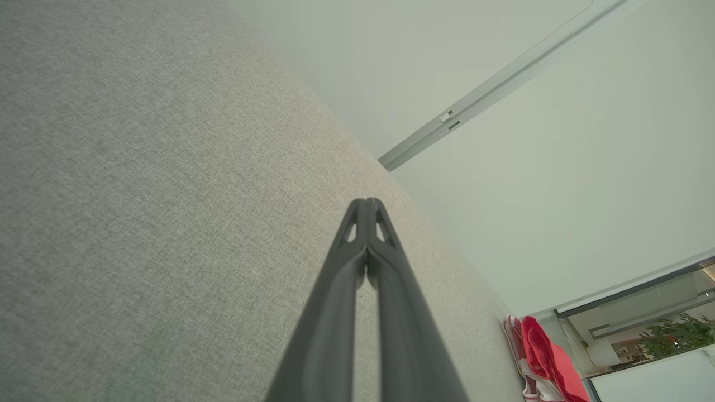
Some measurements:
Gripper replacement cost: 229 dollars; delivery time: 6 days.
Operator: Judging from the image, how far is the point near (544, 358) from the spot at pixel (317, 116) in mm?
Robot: 560 mm
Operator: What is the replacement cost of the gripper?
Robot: 229 dollars
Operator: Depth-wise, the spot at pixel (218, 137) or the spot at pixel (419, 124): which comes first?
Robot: the spot at pixel (218, 137)
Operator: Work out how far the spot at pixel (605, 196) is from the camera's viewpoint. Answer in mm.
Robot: 857 mm
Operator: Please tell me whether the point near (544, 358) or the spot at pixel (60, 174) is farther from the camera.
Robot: the point near (544, 358)
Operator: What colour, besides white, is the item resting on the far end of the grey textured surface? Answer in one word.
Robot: Red
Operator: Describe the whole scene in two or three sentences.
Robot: A grey two-fingered gripper, with its tips together, points out over a light grey, fabric-like surface. A plain pale wall or panel with a metallic strip runs alongside it at a slant. At the lower right there is a bright red and white item, with a glass opening and some green leaves beyond it.
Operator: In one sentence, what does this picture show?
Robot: It shows a tilted close view from a gripper over a mostly bare, grey textured surface beside a pale wall, with a red and white item off to the right.
